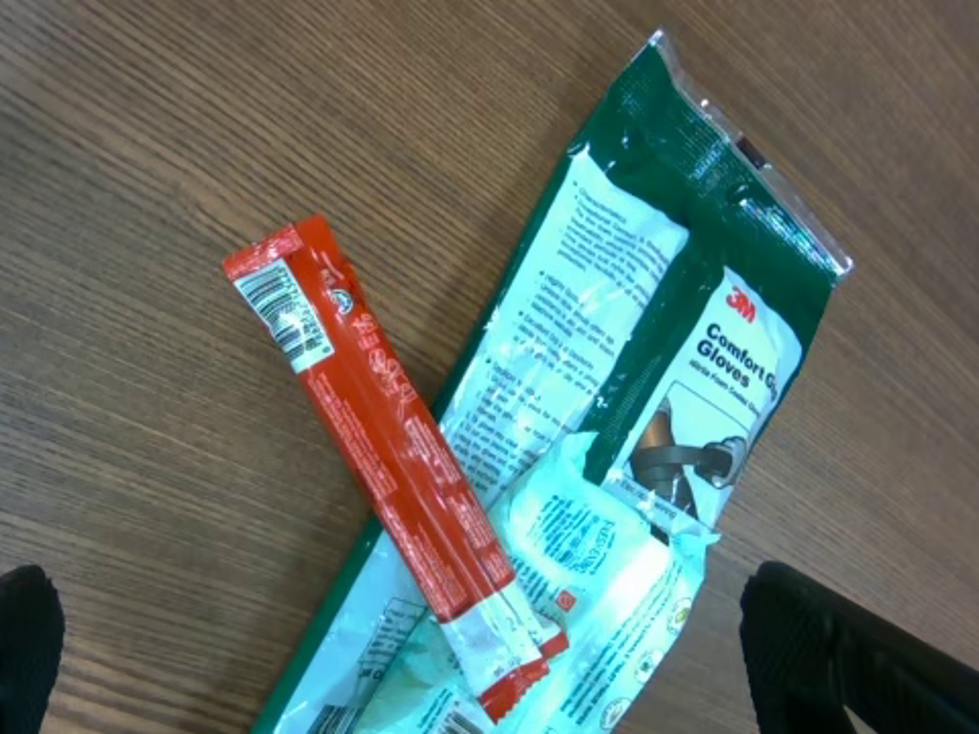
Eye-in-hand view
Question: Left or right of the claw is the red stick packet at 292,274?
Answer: left

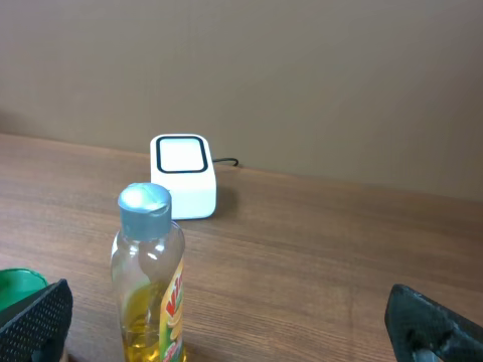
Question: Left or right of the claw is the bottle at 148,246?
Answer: left

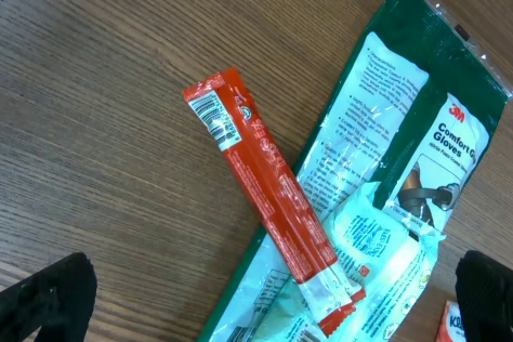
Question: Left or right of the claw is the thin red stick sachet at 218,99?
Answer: left

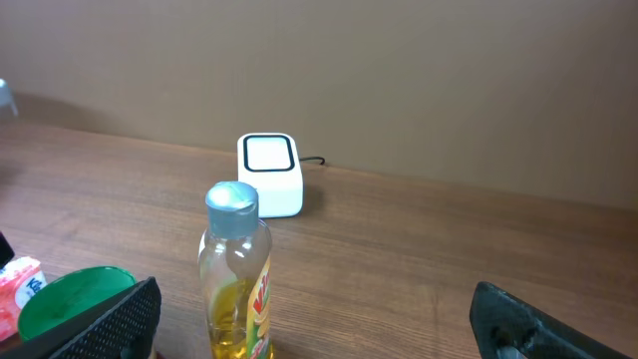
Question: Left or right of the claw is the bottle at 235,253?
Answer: left

